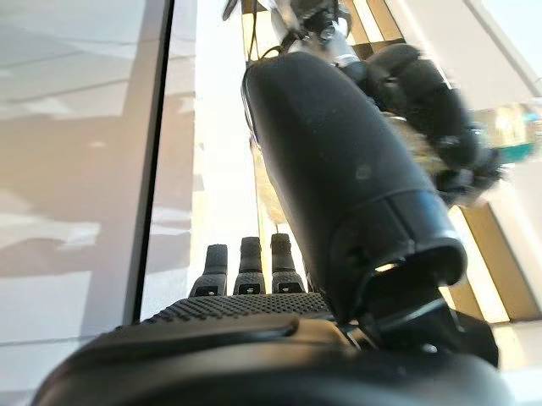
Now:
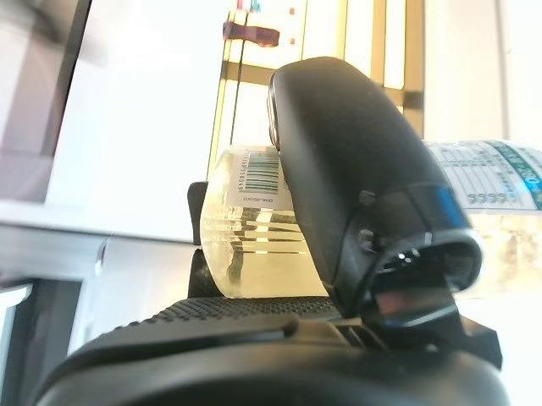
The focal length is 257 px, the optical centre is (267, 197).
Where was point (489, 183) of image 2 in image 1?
out of view
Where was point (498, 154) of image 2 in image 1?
out of view
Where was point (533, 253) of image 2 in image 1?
out of view
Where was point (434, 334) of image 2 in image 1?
on the gripper
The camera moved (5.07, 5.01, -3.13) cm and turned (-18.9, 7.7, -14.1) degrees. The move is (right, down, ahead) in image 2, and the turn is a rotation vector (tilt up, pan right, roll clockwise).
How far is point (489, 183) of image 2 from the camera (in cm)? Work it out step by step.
In image 1: out of view, so can't triangulate
Estimated depth ≈ 8.1 cm
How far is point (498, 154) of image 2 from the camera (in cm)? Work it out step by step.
In image 1: out of view, so can't triangulate
Estimated depth ≈ 8.9 cm
